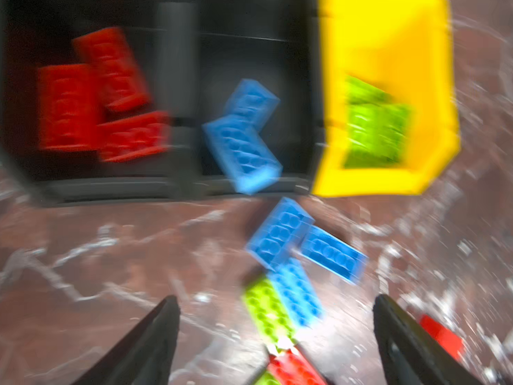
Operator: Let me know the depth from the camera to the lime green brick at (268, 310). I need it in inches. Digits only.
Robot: 9.2
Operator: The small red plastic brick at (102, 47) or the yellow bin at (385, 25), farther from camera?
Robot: yellow bin
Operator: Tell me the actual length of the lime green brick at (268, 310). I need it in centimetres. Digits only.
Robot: 5.8
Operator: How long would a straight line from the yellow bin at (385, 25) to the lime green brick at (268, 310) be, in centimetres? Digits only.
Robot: 30.3
